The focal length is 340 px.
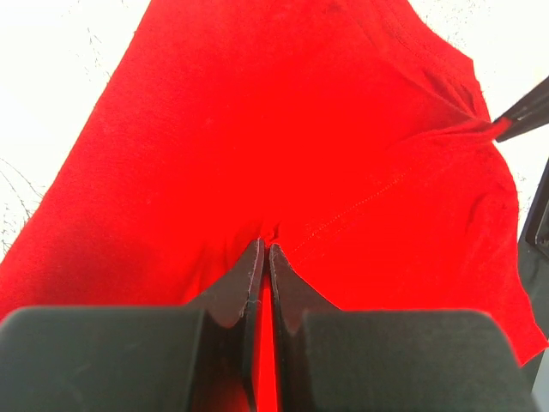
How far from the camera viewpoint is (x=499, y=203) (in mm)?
299

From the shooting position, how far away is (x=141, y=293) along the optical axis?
0.569ft

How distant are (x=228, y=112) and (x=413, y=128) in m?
0.138

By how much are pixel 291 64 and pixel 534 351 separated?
1.255 feet

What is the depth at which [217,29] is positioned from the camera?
0.601 feet

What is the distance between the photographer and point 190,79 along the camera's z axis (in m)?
0.179

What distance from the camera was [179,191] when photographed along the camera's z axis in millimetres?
180

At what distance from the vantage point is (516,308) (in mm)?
332

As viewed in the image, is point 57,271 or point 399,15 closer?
point 57,271

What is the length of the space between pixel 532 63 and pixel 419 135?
0.636 feet

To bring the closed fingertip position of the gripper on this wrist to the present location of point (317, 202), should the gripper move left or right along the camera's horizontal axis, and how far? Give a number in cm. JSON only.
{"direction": "right", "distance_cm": 3.3}

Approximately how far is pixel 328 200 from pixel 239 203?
0.197ft

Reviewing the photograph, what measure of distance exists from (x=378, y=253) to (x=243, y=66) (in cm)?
15.5

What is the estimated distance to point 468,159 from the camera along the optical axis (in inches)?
10.96

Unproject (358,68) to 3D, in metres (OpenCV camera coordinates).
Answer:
(0.061, -0.093, 0.222)

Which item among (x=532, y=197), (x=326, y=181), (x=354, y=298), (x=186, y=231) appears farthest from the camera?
(x=532, y=197)

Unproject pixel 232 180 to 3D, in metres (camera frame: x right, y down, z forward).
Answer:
(-0.020, -0.016, 0.193)

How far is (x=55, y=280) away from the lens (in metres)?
0.155

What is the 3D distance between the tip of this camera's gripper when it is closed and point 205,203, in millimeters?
54

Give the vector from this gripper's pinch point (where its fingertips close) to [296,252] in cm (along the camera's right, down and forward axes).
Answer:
(1.9, 0.9, 6.0)

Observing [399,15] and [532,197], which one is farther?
[532,197]

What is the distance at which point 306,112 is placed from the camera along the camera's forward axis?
21.0 centimetres

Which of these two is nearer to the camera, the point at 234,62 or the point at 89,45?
the point at 89,45

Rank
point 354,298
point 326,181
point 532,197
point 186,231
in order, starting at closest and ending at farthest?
1. point 186,231
2. point 326,181
3. point 354,298
4. point 532,197

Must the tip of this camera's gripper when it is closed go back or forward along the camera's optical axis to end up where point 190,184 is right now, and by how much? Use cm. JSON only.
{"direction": "forward", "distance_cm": 3.4}

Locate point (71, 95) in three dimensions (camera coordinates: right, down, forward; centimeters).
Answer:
(-9.2, -5.3, 15.7)

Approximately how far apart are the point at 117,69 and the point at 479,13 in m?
0.302
